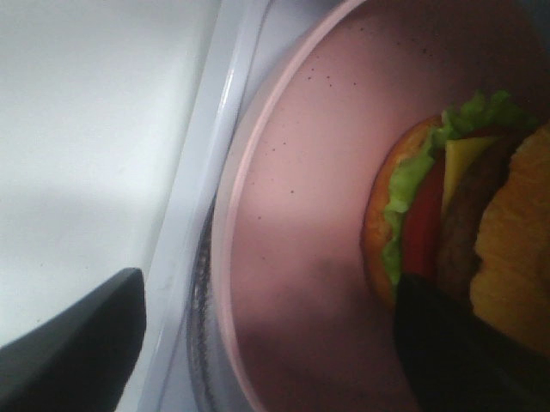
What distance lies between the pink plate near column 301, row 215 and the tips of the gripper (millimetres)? 55 millimetres
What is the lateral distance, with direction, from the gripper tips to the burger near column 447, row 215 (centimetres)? 6.2 centimetres to the right
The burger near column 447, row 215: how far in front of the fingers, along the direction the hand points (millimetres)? 38 millimetres
